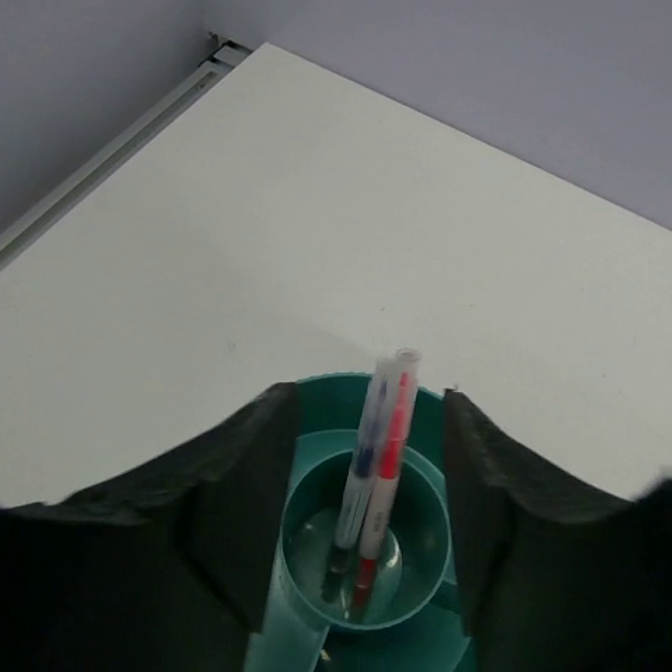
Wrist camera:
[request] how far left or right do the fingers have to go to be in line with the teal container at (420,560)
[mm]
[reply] 19 mm right
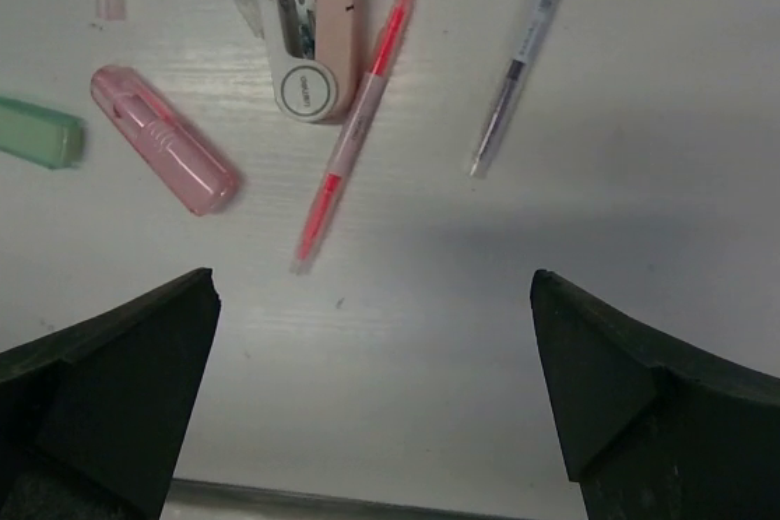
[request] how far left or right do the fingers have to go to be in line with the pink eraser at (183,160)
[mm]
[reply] 93 mm left
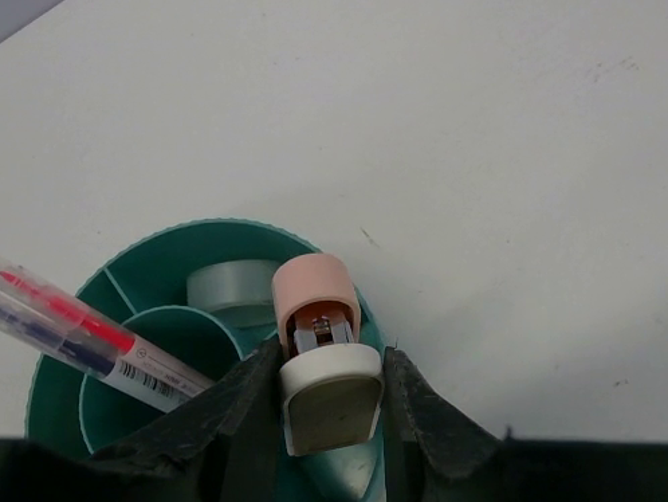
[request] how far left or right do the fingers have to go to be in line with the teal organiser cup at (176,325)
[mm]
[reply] 66 mm left
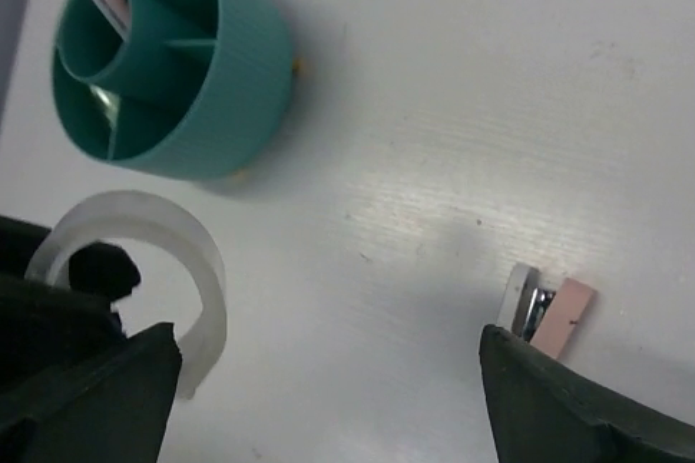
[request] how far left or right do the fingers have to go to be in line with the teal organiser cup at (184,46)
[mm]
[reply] 93 mm left
